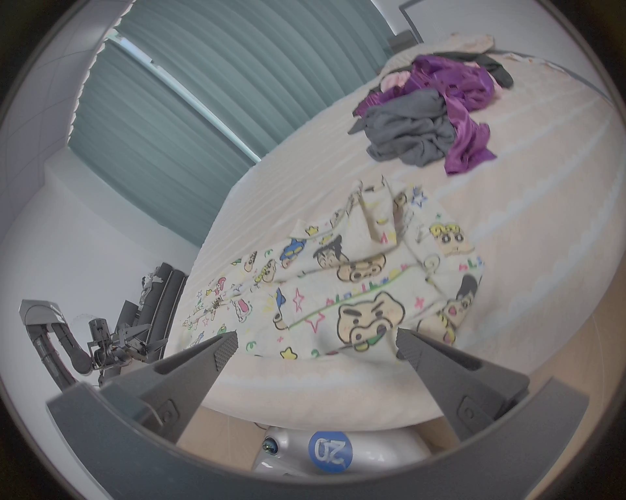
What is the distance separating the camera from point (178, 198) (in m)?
1.655

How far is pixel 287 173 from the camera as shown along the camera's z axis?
552mm

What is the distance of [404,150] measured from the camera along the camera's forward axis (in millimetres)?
227

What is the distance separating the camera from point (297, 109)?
123.0 centimetres

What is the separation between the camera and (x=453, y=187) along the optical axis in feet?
0.522

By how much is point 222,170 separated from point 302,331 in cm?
192.4

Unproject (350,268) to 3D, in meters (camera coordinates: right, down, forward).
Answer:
(0.037, 0.017, 0.162)

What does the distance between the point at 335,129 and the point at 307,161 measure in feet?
0.667

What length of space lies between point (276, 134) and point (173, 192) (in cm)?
138.1

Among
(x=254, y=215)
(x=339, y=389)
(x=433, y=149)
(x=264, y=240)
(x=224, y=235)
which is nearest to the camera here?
(x=339, y=389)

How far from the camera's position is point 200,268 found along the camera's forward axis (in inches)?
25.50

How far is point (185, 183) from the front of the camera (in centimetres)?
154.7

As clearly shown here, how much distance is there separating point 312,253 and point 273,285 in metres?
0.073

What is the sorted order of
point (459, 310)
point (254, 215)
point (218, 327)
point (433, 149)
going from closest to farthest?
point (459, 310)
point (433, 149)
point (218, 327)
point (254, 215)

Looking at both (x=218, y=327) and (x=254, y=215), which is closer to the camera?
(x=218, y=327)

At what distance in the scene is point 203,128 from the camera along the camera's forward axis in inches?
46.72

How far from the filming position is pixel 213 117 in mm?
1122

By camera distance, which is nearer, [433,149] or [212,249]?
[433,149]

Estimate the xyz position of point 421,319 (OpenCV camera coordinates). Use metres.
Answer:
(0.074, 0.047, 0.098)

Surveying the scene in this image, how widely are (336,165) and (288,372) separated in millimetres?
398

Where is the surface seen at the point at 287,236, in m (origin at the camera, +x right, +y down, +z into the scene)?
(-0.050, -0.028, 0.326)

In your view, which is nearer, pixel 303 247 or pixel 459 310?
pixel 459 310

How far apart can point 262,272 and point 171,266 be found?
2.281 m
